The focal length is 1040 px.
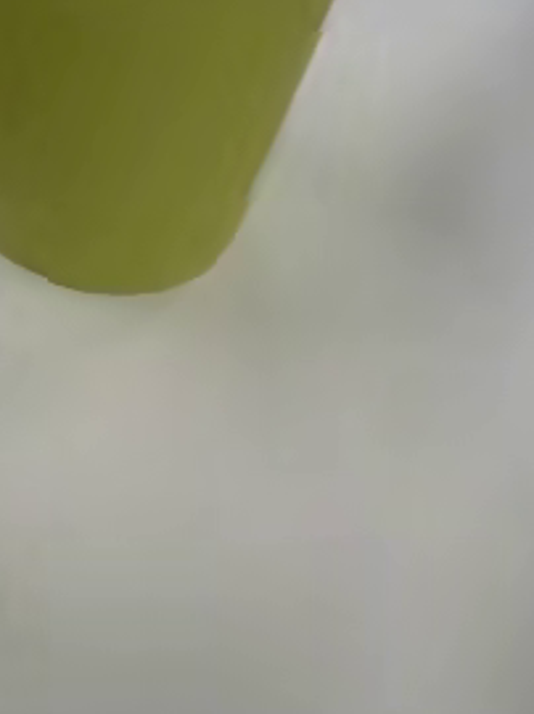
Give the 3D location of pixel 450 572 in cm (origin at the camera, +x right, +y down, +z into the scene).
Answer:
(8.7, 10.2, 49.0)

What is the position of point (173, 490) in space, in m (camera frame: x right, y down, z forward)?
(-0.044, 0.063, 0.487)

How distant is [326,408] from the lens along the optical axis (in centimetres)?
53.3

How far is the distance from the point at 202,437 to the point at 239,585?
0.080 metres

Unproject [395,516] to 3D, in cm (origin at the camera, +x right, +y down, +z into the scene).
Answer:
(6.2, 7.8, 50.3)

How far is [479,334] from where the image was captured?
58.3 centimetres

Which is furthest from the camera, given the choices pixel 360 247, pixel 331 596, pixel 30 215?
pixel 360 247

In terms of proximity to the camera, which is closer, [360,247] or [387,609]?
[387,609]

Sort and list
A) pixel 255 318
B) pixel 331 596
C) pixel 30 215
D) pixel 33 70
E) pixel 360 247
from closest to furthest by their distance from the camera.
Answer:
pixel 33 70
pixel 331 596
pixel 30 215
pixel 255 318
pixel 360 247

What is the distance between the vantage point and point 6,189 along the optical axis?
0.504 metres

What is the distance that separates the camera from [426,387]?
0.554m

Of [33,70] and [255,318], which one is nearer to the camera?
[33,70]

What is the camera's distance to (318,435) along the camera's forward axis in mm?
522

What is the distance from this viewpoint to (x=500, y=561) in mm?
499

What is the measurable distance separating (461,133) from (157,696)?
16.10 inches

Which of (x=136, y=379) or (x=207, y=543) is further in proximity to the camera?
(x=136, y=379)

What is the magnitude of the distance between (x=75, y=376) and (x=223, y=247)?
11.4 cm

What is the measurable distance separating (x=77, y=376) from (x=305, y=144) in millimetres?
219

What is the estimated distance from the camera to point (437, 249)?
61.5cm

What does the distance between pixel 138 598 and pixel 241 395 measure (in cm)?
12.5

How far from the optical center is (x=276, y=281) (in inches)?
22.74

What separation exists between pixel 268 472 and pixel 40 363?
0.411ft

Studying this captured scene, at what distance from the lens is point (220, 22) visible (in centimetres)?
41.5
